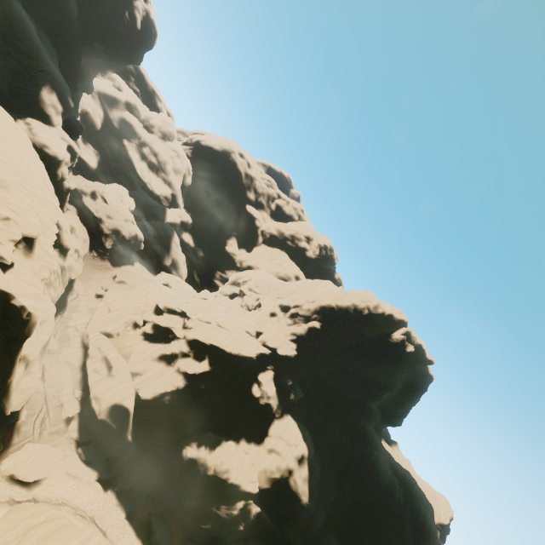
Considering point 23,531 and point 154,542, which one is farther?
point 154,542

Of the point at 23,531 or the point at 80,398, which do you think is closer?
the point at 23,531

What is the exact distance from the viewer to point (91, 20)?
44281 millimetres

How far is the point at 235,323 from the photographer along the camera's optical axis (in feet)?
148

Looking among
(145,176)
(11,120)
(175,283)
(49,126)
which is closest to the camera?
(11,120)

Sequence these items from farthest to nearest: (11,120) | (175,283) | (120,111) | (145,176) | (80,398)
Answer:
(120,111)
(145,176)
(175,283)
(80,398)
(11,120)

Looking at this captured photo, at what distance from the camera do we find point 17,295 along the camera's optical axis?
63.6 feet

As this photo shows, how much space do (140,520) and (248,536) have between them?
39.9ft

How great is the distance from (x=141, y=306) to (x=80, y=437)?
19445 mm

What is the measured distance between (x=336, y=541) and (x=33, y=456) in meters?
39.1

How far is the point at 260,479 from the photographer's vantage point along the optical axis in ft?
106

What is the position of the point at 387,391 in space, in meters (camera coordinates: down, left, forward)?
(20.38, -19.80, 46.75)

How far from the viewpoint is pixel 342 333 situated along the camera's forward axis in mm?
44688

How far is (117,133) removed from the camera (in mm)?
75125

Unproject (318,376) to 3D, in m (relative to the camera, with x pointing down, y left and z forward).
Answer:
(18.09, -8.05, 47.25)

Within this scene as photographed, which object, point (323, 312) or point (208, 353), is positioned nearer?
point (208, 353)

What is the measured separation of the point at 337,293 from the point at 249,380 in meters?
20.7

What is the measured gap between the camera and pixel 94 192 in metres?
54.0

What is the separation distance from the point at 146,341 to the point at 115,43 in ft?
175

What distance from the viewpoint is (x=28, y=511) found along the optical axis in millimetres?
18828

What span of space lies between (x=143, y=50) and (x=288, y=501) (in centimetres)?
8119

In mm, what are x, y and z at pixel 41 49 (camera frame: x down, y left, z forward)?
(-29751, 30888, 36406)

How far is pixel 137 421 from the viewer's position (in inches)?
1300
